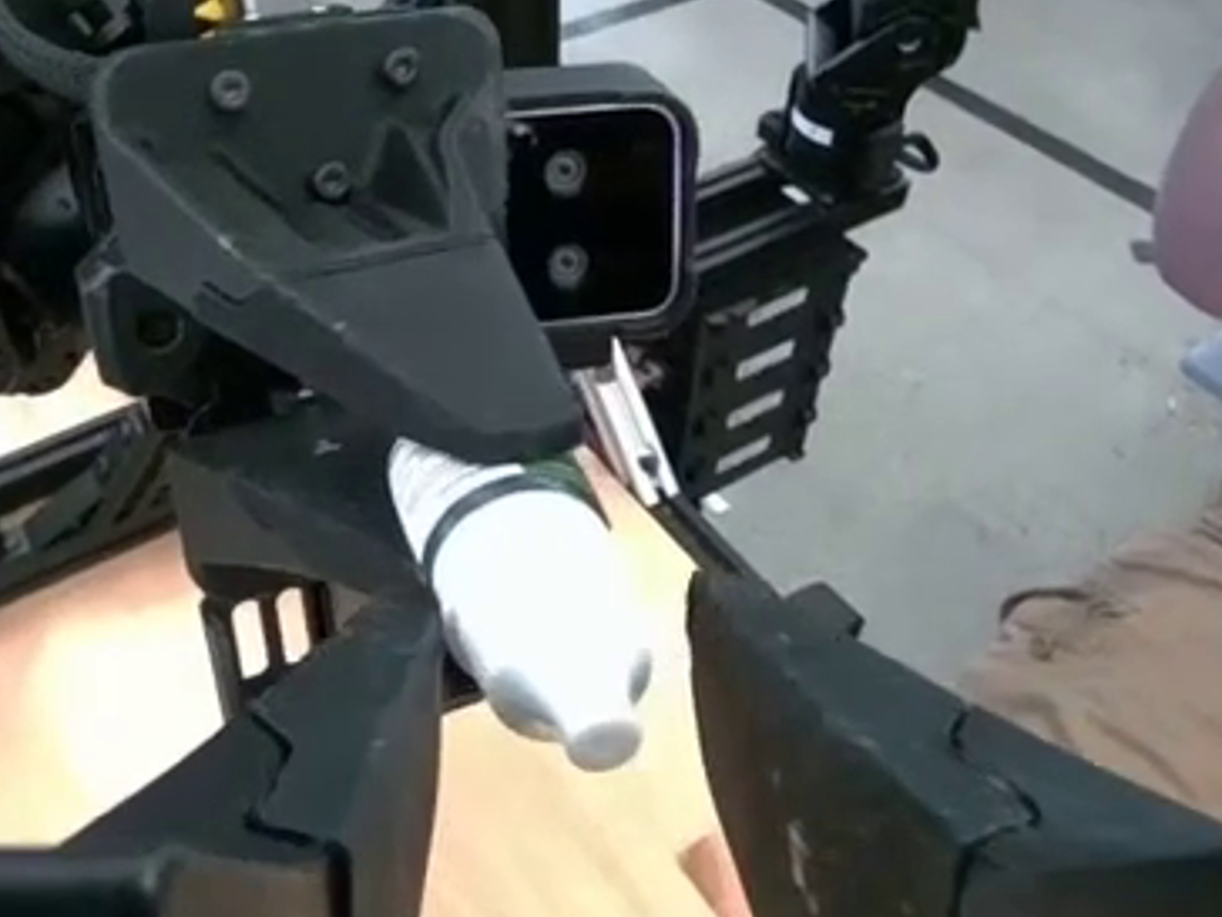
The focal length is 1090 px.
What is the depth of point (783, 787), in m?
0.082
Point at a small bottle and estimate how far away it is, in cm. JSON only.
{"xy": [518, 579], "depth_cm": 9.0}
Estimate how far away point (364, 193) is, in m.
0.138
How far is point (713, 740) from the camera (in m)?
0.097
